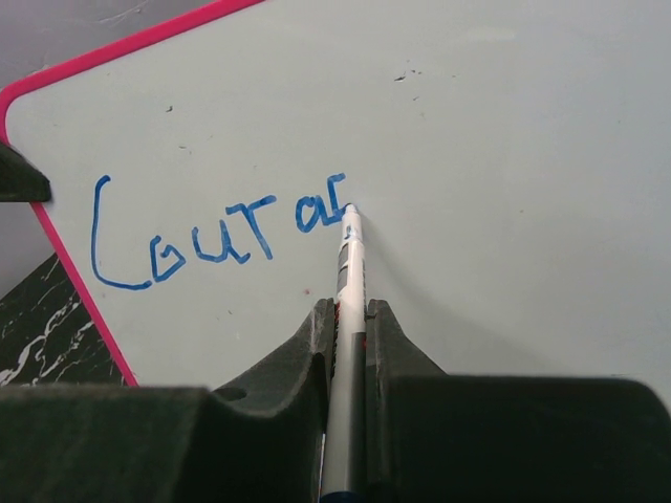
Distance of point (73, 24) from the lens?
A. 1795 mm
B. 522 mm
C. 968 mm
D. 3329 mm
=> B
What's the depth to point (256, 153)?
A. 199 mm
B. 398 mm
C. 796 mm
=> A
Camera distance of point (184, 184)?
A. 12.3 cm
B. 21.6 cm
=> B
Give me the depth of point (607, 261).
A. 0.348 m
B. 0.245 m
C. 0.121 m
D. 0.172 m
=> D
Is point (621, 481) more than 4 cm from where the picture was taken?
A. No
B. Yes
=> A
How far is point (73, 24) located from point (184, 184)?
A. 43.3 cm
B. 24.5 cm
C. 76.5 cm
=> A
